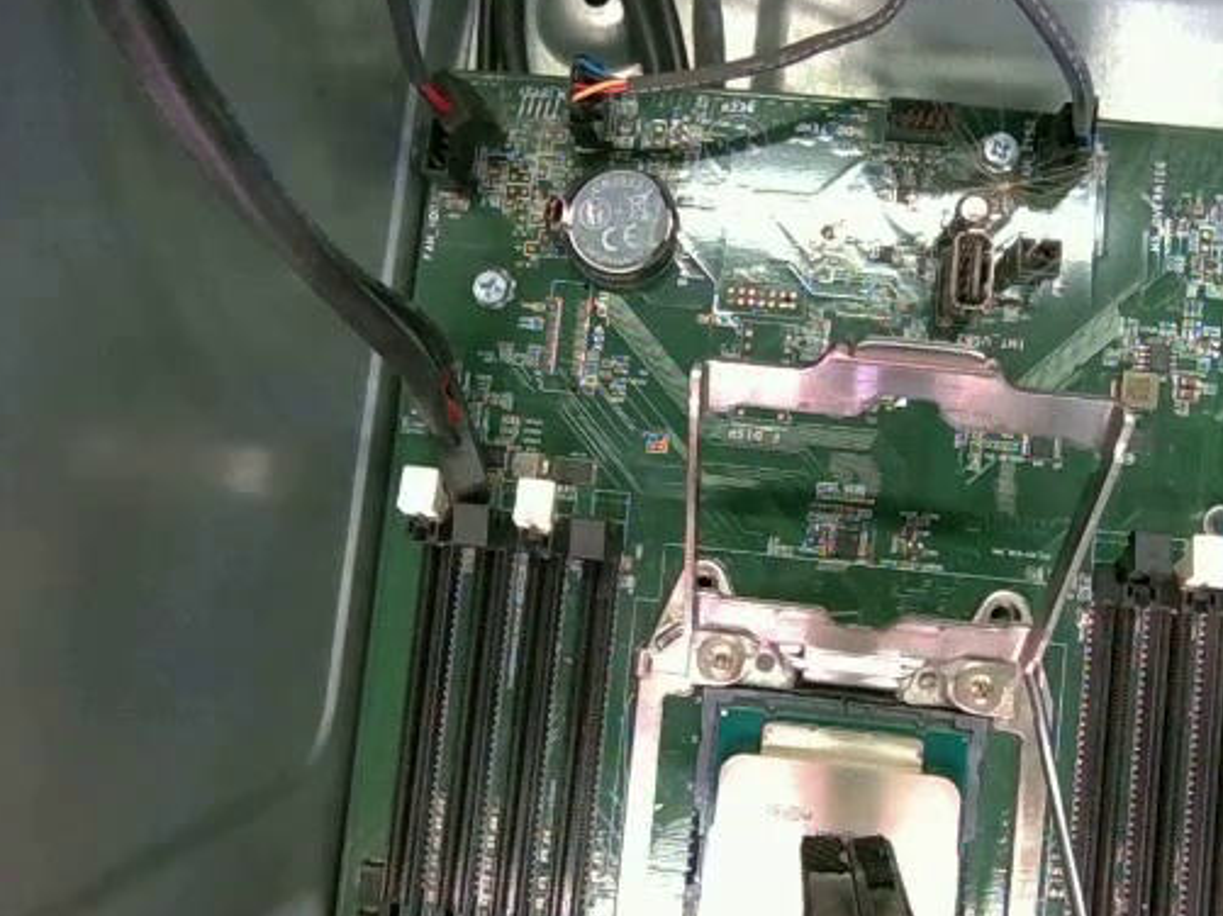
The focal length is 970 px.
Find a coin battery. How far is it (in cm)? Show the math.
Position in the image: (620, 222)
Opposite edges: (581, 185), (662, 266)
Size in the image = sqrt((662 - 581)^2 + (266 - 185)^2) = 115 px
True size: about 2.2 cm
Distance = focal length * true size / size in the image = 970 * 2.2 / 115 = 18.6 cm
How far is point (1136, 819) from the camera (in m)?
0.170
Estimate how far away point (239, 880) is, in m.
0.151
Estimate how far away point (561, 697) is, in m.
0.179
